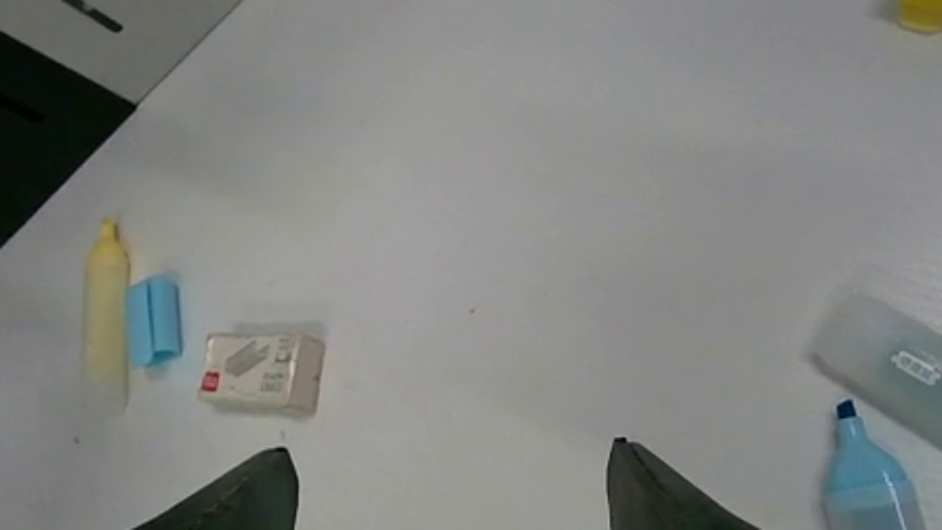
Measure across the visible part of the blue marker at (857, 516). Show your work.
Physical size ≈ 2.5 cm
Edge pixels: (826, 526), (915, 499)
Size in the image = √((915 − 826)² + (526 − 499)²) = 93 px
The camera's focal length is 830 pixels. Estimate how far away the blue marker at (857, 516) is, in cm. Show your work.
Depth = focal length × physical size / size in the image = 830 × 2.5 / 93 = 22.3 cm
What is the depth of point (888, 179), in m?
0.255
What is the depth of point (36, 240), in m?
0.460
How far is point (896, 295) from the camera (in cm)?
24.7
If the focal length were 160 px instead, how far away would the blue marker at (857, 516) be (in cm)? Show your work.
Depth = focal length × physical size / size in the image = 160 × 2.5 / 93 = 4.3 cm
